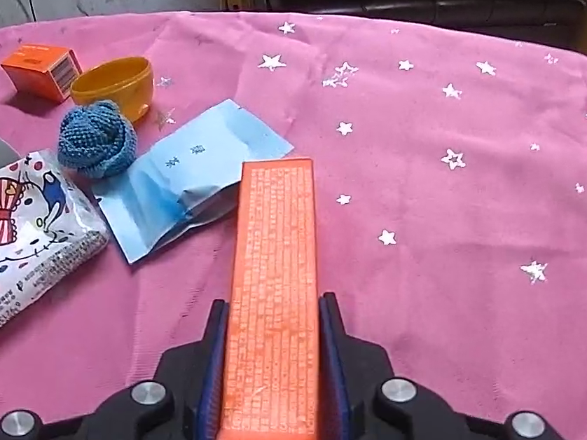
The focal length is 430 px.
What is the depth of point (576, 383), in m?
0.100
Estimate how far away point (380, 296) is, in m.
0.130
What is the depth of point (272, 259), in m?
0.117
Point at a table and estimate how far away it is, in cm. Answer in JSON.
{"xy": [480, 183], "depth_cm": 15.3}
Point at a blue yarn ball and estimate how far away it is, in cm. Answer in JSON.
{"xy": [98, 141], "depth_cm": 15.8}
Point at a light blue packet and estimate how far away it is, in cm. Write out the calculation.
Location: (199, 169)
Edges: (110, 229), (269, 127)
Span in pixels = √((269 − 110)² + (229 − 127)²) = 189 px
Physical span ≈ 7.3 cm
Distance from the camera = focal length × physical span / span in pixels = 430 × 7.3 / 189 = 16.6 cm
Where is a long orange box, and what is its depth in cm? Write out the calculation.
Location: (277, 232)
Edges: (230, 306), (318, 310)
Span in pixels = √((318 − 230)² + (310 − 306)²) = 88 px
Physical span ≈ 2.3 cm
Distance from the camera = focal length × physical span / span in pixels = 430 × 2.3 / 88 = 11.2 cm
